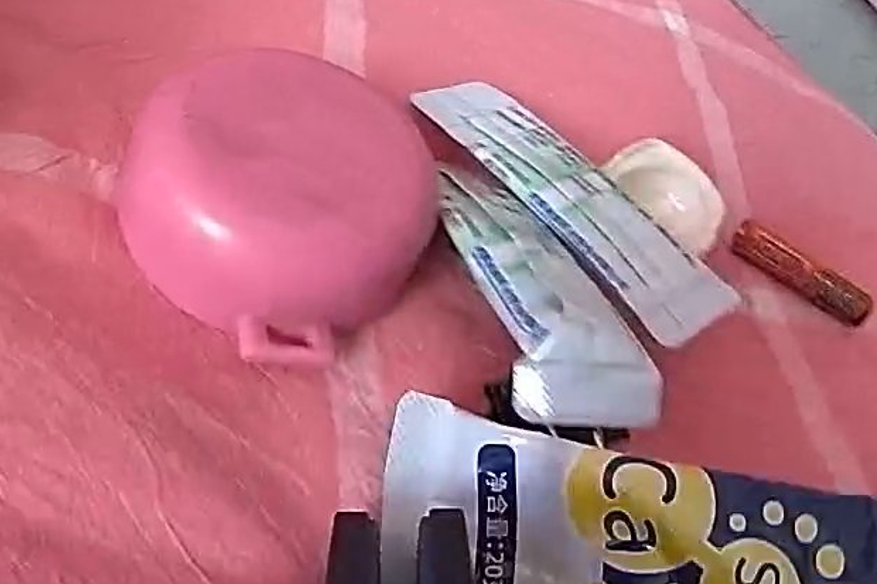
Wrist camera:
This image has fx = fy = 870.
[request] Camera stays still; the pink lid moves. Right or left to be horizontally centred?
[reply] right
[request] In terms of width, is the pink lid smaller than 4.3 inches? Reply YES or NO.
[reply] YES
